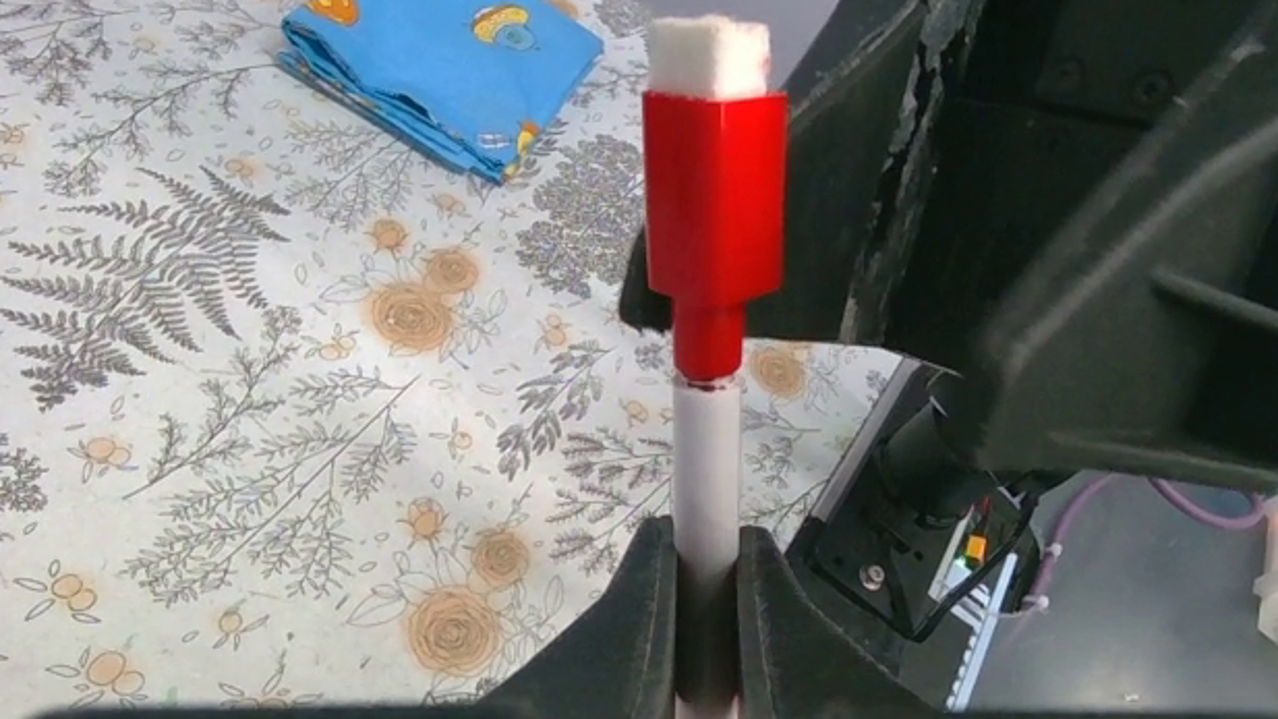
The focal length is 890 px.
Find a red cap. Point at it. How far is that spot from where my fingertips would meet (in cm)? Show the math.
Where the fingertips would meet: at (716, 542), depth ~ 14.9 cm
Red cap: at (715, 141), depth ~ 9.6 cm
Ahead = object depth - fingertip depth = 9.6 - 14.9 = -5.3 cm
Right of the fingertips ~ 0.1 cm
Down from the fingertips ~ -5.0 cm
Straight-line distance = sqrt(ahead**2 + right**2 + down**2) = sqrt((-5.3)**2 + 0.1**2 + (-5.0)**2) = 7.3 cm
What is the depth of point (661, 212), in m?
0.102
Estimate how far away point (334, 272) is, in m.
0.461
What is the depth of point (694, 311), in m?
0.106
